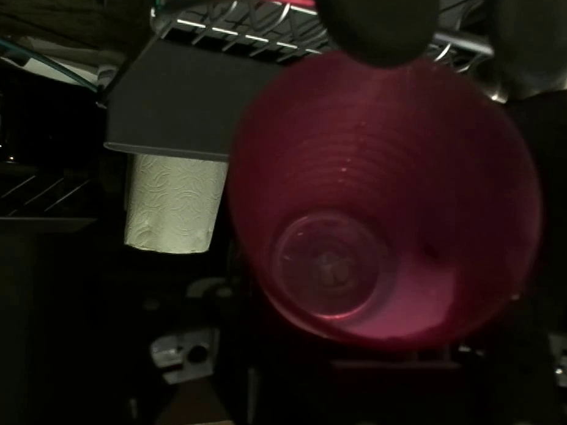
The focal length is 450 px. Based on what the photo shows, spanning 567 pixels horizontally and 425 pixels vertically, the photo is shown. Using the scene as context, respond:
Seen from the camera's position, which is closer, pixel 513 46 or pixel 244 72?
pixel 513 46

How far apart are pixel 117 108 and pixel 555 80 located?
1.165 ft

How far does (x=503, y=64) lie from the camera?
14.0cm

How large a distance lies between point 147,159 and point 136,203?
6.3cm

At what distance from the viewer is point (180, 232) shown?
2.072 feet

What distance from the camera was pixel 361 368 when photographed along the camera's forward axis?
9.3 centimetres

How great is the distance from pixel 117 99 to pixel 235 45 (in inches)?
5.14

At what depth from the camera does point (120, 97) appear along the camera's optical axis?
405 millimetres

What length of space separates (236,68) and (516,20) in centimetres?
36.3

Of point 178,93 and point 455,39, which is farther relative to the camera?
point 178,93

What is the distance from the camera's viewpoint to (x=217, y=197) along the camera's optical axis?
0.673 m

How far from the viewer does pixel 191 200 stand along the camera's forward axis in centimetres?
62.9

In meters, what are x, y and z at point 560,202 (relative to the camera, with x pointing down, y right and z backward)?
(-0.008, 0.200, -0.341)

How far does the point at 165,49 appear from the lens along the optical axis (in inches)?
16.91

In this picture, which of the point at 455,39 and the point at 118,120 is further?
the point at 118,120

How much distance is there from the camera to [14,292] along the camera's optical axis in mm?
1400

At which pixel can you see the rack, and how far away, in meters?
(237, 38), 0.429 meters

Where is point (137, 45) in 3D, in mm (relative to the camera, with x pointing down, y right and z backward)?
(-79, -69, -207)
